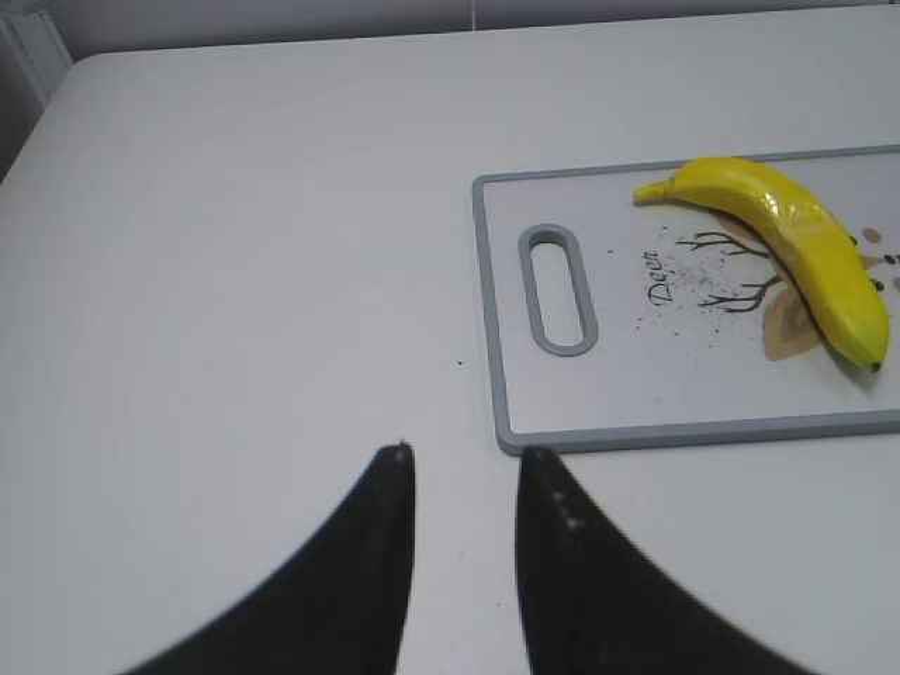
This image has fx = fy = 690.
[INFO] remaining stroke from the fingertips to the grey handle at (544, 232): 0.355m.
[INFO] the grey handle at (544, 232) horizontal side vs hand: Right.
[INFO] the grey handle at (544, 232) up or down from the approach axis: Down.
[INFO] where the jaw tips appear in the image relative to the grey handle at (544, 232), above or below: Below.
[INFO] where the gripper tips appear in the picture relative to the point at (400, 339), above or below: Below.
